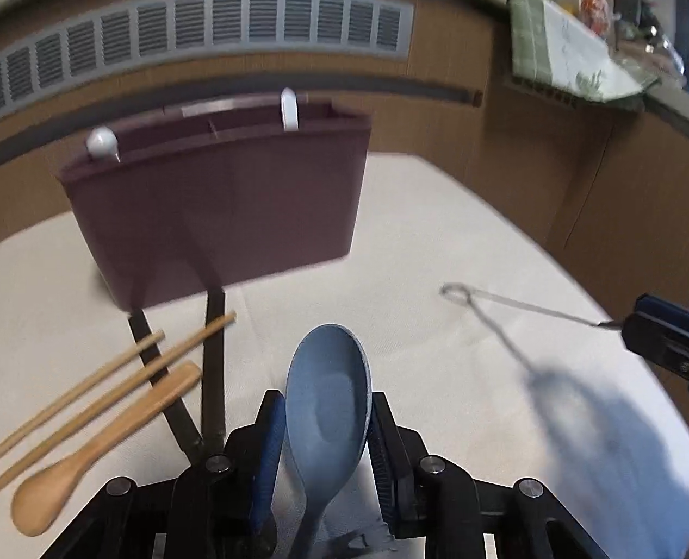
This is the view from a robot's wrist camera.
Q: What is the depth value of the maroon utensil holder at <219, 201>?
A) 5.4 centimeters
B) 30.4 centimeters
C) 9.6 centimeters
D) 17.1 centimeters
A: D) 17.1 centimeters
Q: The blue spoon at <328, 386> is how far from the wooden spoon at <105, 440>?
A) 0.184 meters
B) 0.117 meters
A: B) 0.117 meters
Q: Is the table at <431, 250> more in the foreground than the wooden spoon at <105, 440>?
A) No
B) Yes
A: A) No
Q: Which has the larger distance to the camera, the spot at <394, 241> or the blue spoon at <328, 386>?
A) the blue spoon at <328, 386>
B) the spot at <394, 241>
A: B) the spot at <394, 241>
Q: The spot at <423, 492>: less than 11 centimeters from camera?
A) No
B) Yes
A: B) Yes
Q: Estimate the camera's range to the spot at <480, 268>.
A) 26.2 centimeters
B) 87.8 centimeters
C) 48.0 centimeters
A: A) 26.2 centimeters
